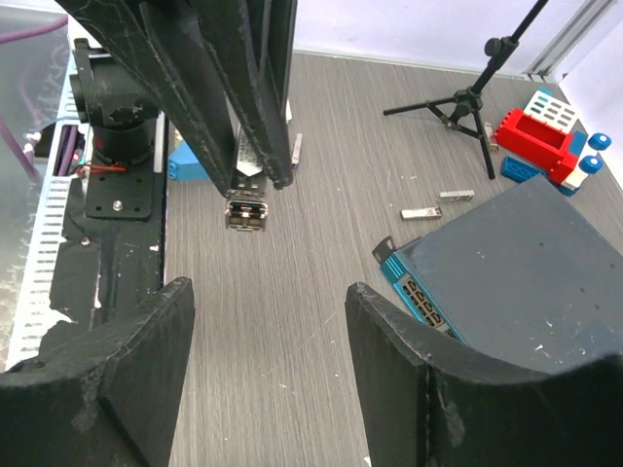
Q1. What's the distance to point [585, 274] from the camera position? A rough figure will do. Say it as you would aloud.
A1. Fifty-three centimetres

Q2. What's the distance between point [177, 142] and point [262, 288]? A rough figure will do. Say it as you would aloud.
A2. Twenty-one centimetres

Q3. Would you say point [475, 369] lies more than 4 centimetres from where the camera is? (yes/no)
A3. Yes

